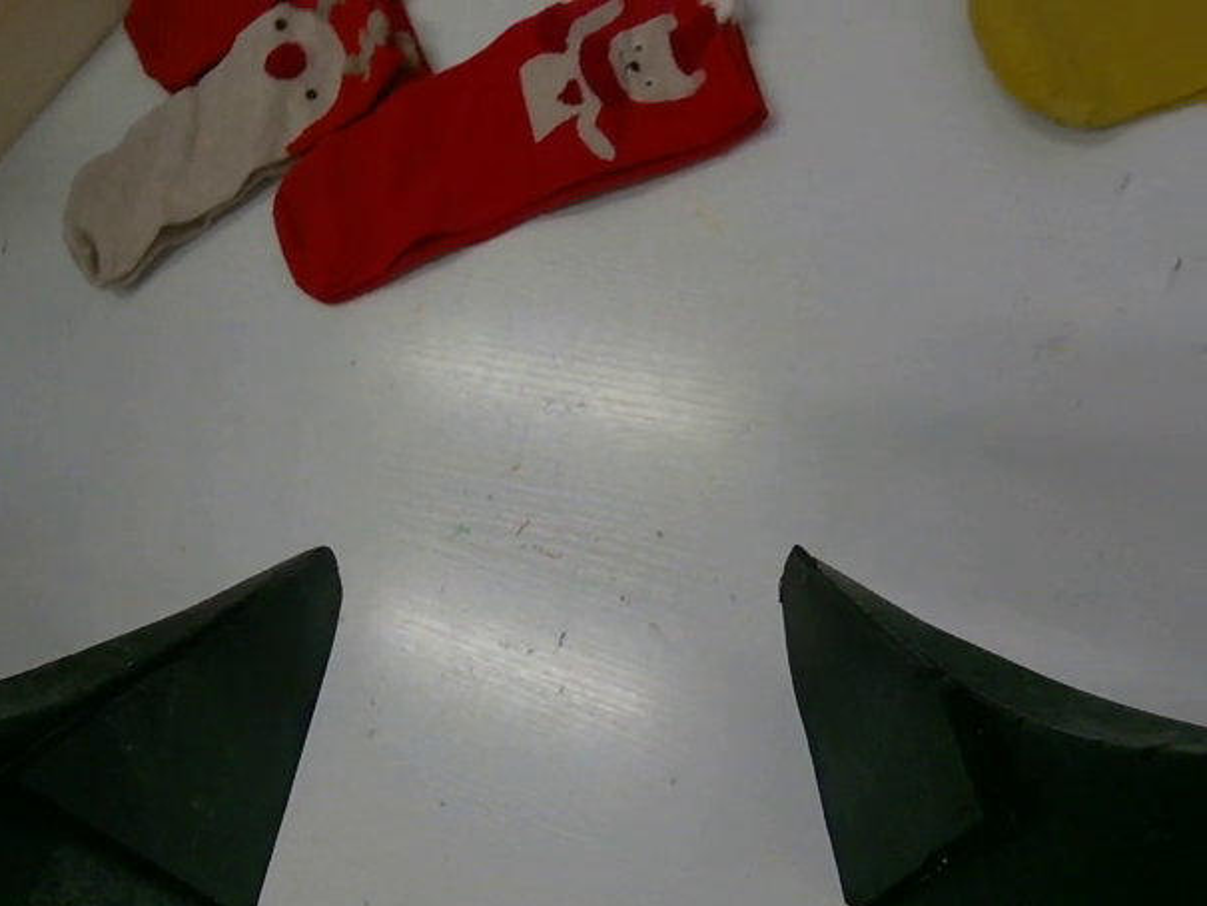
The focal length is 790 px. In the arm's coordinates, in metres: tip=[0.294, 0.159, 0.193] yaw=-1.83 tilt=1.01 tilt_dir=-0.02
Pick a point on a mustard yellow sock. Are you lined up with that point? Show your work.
Mustard yellow sock: pixel (1094, 64)
Going straight down, the gripper lands at: (737, 560)
Error right in the image ≈ 0.134 m
Error up in the image ≈ 0.177 m
Image right, in the arm's axes = (cos(yaw), sin(yaw)) = (cos(-1.83), sin(-1.83)) = (-0.256, -0.967)
Image up, in the arm's axes = (-sin(yaw), cos(yaw)) = (0.967, -0.256)
Move = error right × image right + error up × image up = 0.134 × (-0.256, -0.967) + 0.177 × (0.967, -0.256) = (0.137, -0.175) m
New position = tip + move = (0.294, 0.159) + (0.137, -0.175) = (0.431, -0.016) m
Length of the move = √(0.137² + (-0.175)²) = 0.222 m
Lined up (within 0.02 m)? 0.222 ≥ 0.02, so no
